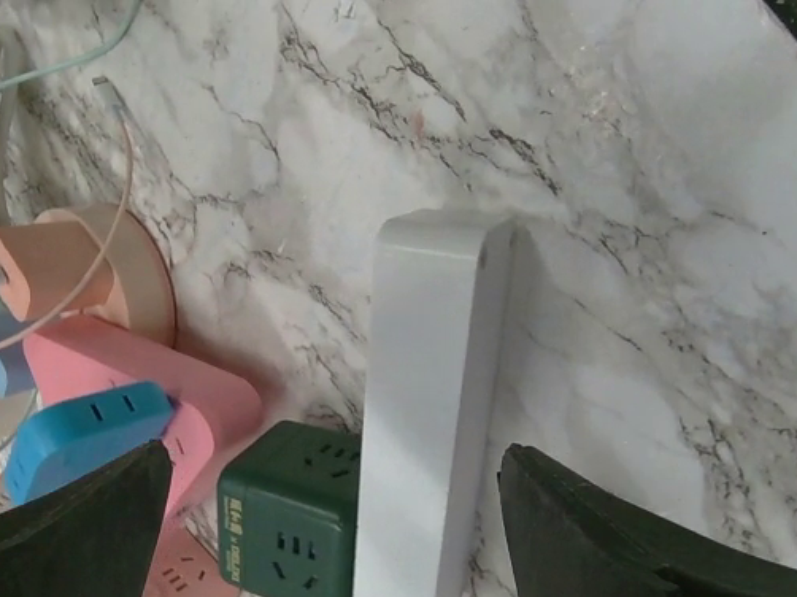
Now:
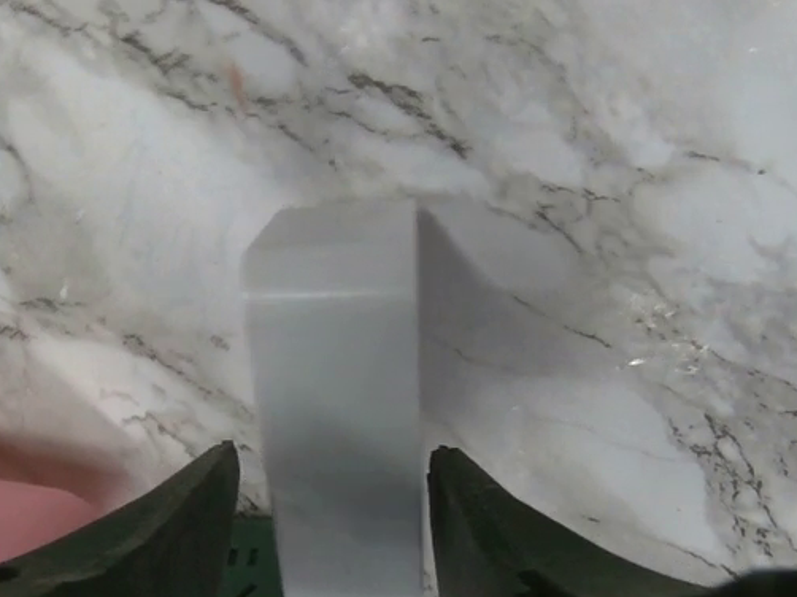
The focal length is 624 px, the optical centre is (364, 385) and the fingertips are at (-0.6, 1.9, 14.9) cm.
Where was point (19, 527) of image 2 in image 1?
[213, 392]
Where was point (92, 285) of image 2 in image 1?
[300, 246]
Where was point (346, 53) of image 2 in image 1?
[491, 115]
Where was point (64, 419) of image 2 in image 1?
[256, 340]
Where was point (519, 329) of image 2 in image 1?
[575, 325]
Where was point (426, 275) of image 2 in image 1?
[516, 273]
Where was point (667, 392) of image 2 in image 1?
[680, 395]
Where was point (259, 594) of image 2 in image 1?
[349, 476]
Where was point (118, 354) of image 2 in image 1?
[303, 298]
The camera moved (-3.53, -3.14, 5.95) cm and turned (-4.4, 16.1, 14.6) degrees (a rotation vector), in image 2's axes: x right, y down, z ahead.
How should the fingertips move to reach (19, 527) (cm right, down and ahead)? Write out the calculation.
Match in image 1: (213, 392)
Lens distortion: small
With the camera's turn undone = (213, 392) rotated by (4.4, -16.1, -14.6) degrees = (11, 409)
Disparity in y = 409 - 527 = -118 px
Pixels from centre = 409 - 385 = 24 px
Depth = (focal length * move down - pixels from centre * move ahead) / disparity = (624 * (-3.14) - 24 * 5.95) / (-118) = (-1959.36 - 142.8) / (-118) = -2102.16 / (-118) = 17.8 cm
Right of the camera ≈ -10.0 cm
Down from the camera ≈ 4.1 cm
From the fingertips = (right, down, depth) - fingertips = (-10.0, 4.1, 17.8) - (-0.6, 1.9, 14.9) = (-9.4, 2.2, 2.9) cm
Is that point where the fingertips would close? no
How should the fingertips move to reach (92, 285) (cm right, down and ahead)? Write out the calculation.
Match in image 1: (300, 246)
Lens distortion: small
With the camera's turn undone = (300, 246) rotated by (4.4, -16.1, -14.6) degrees = (67, 228)
Disparity in y = 228 - 285 = -57 px
Pixels from centre = 228 - 385 = -157 px
Depth = (focal length * move down - pixels from centre * move ahead) / disparity = (624 * (-3.14) - (-157) * 5.95) / (-57) = (-1959.36 - (-934.15)) / (-57) = -1025.21 / (-57) = 18.0 cm
Right of the camera = (x - centre x) * depth / focal length = (92 - 364) * 18.0 / 624 = -7.8 cm
Down from the camera = (y - centre y) * depth / focal length = (285 - 385) * 18.0 / 624 = -2.9 cm
From the fingertips = (right, down, depth) - fingertips = (-7.8, -2.9, 18.0) - (-0.6, 1.9, 14.9) = (-7.2, -4.8, 3.1) cm
Is that point where the fingertips would close? no
